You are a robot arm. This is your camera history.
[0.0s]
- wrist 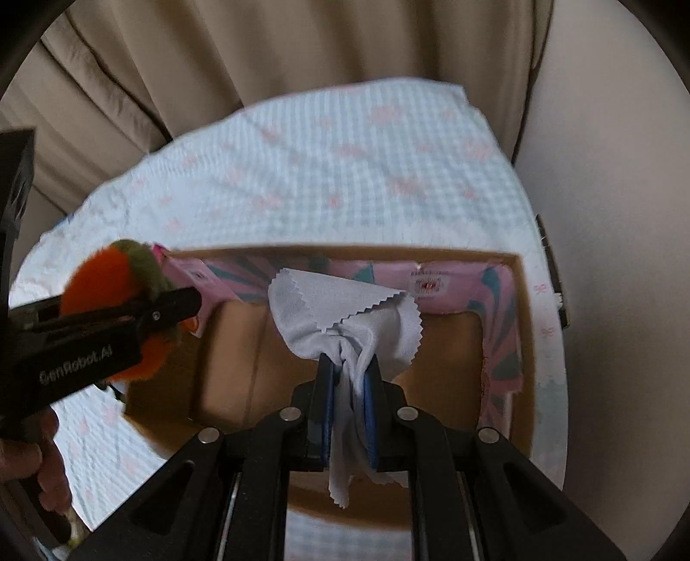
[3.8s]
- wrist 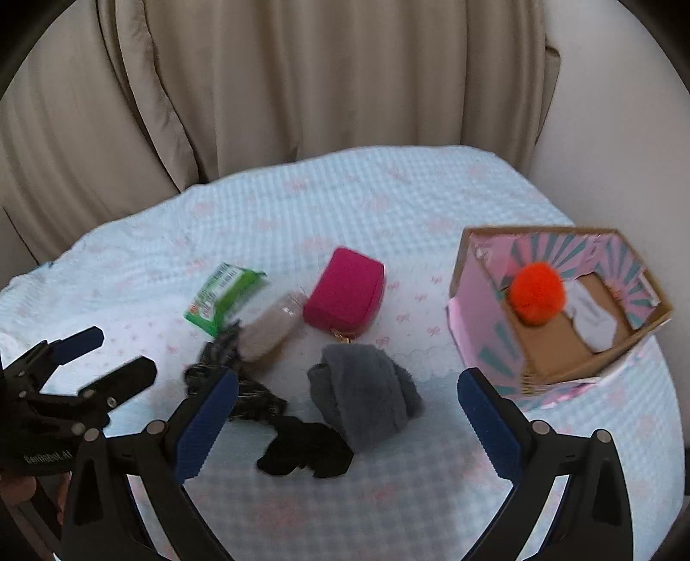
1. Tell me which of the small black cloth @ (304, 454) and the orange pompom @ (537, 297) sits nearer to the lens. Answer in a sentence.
The small black cloth is closer.
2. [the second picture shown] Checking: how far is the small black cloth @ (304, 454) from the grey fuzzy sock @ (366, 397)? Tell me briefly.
7.2 cm or so.
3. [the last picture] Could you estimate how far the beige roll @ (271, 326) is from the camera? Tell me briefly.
26.5 cm from the camera.
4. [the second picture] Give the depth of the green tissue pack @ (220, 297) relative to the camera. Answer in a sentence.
The green tissue pack @ (220, 297) sits about 27.8 cm away.
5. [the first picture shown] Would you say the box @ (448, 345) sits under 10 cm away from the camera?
no
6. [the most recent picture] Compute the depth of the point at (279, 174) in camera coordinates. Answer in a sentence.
Its depth is about 46.5 cm.
